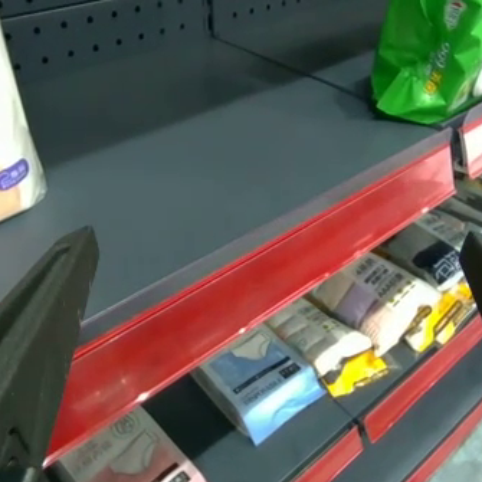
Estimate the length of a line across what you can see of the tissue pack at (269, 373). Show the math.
Physical size ≈ 13.3 cm
Opposite edges: (221, 411), (298, 352)
Size in pixels = √((298 - 221)² + (411 - 352)²) = 97 px
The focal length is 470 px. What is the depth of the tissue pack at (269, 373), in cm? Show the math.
Depth = focal length · physical size / size in pixels = 470 · 13.3 / 97 = 64.4 cm
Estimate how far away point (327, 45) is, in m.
0.489
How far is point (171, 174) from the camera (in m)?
0.312
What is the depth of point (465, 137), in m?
0.345
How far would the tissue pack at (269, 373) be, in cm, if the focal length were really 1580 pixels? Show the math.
Depth = focal length · physical size / size in pixels = 1580 · 13.3 / 97 = 216.6 cm
